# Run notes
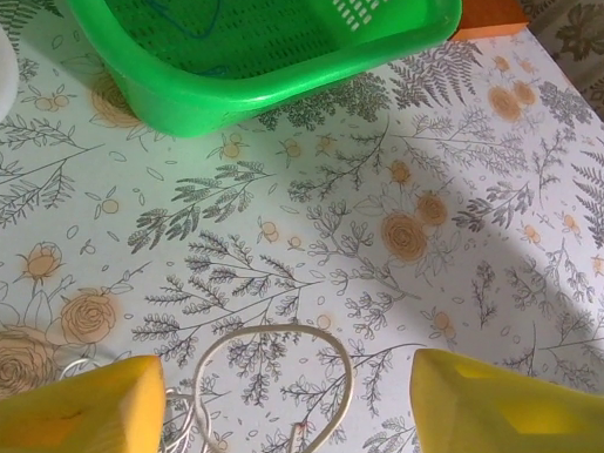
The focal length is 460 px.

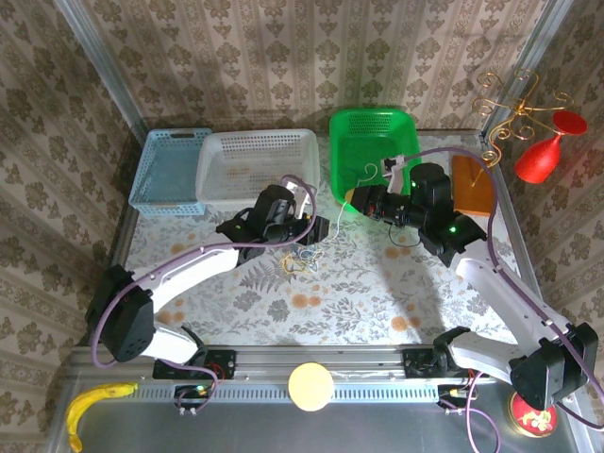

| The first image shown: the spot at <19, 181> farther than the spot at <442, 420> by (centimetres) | 17 |
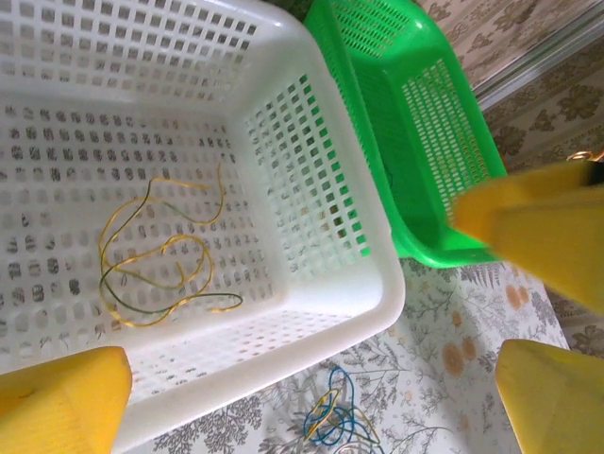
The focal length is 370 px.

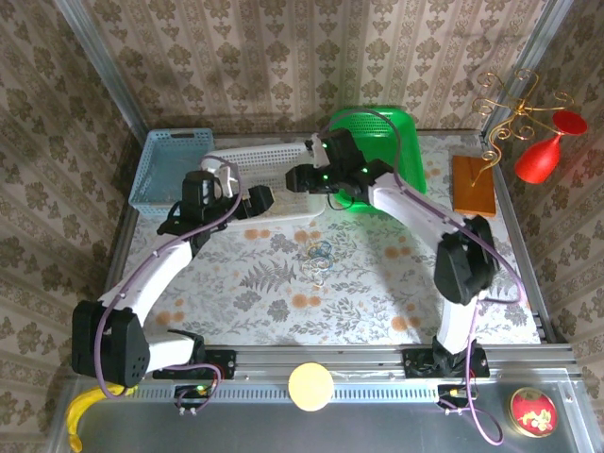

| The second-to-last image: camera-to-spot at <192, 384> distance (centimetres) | 16 |
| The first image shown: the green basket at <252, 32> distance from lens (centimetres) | 35 |
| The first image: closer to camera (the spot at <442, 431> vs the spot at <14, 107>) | spot at <442, 431> |
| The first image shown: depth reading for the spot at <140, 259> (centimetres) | 26 |
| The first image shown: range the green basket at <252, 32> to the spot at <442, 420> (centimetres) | 34 |
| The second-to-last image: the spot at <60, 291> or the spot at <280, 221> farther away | spot at <280, 221> |
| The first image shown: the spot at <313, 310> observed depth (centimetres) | 29 |
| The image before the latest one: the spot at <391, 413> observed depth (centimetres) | 35 |
